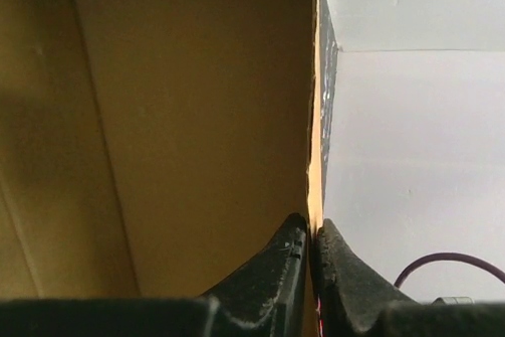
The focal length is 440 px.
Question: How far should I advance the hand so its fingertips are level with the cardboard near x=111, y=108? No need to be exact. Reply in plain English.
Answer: 0.04 m forward.

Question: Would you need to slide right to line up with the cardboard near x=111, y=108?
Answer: no

